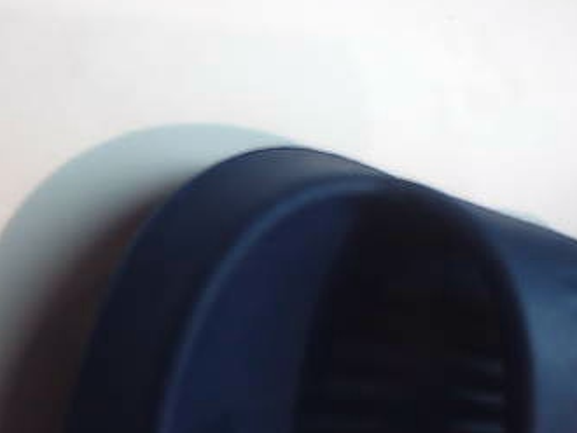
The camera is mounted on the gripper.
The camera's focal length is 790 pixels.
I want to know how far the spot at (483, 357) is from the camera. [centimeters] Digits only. 12.8
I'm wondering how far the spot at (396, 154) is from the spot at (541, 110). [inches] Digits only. 2.3
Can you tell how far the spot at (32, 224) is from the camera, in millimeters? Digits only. 114
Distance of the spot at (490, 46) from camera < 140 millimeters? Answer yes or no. no
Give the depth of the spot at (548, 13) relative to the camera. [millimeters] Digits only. 207
